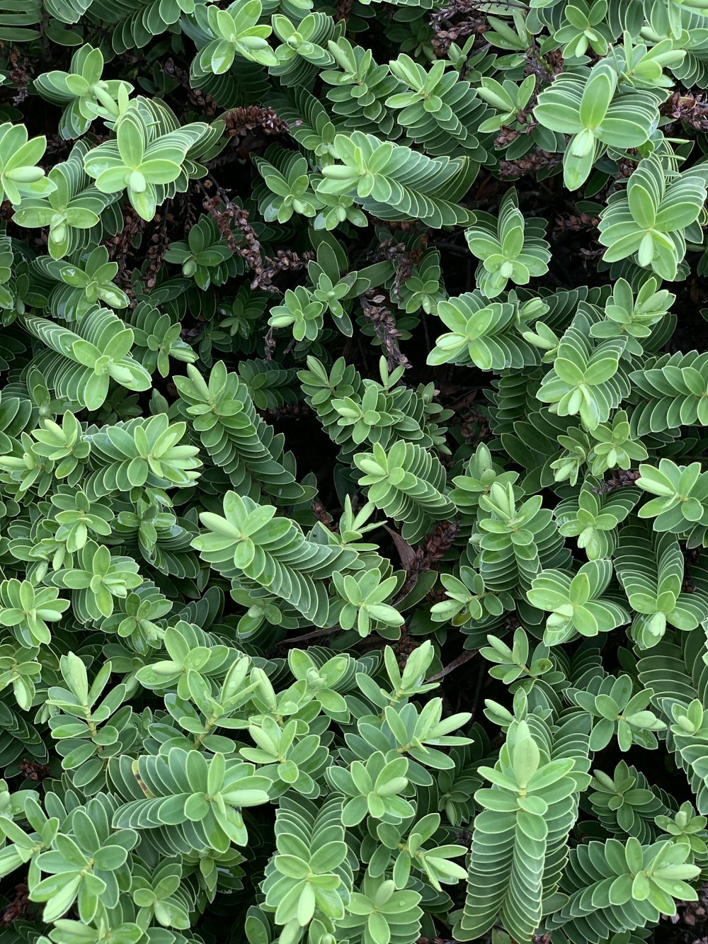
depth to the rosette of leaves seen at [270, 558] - 54.6 centimeters
